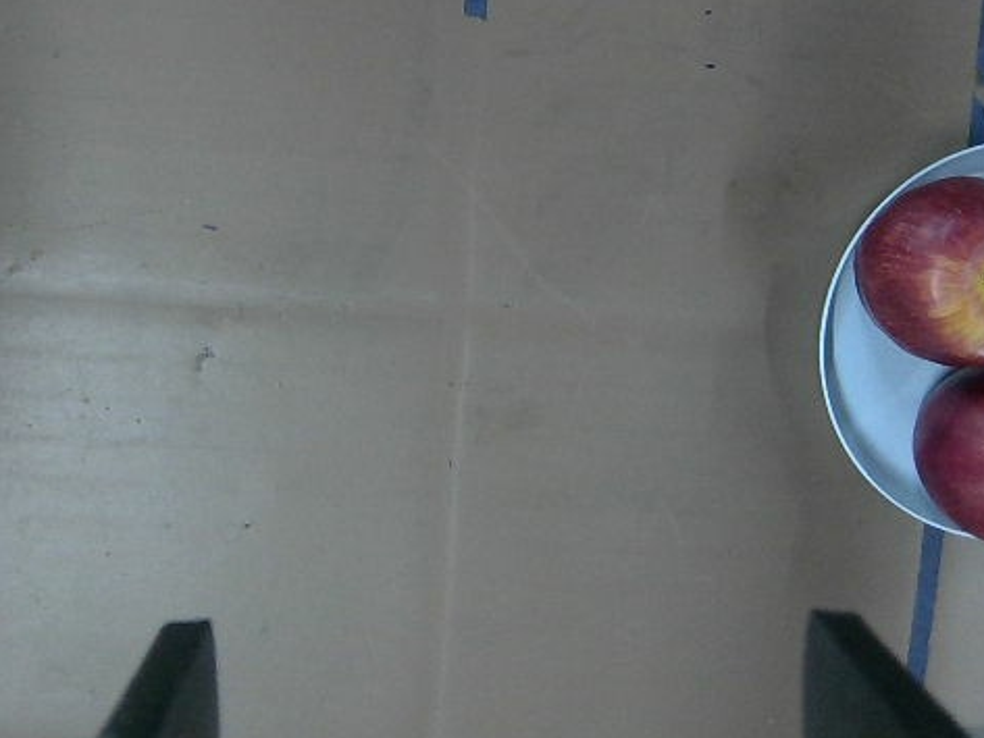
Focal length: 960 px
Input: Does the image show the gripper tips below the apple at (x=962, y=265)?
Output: Yes
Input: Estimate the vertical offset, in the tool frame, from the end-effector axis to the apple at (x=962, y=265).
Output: 48 mm up
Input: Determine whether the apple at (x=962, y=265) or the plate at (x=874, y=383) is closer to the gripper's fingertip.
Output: The apple
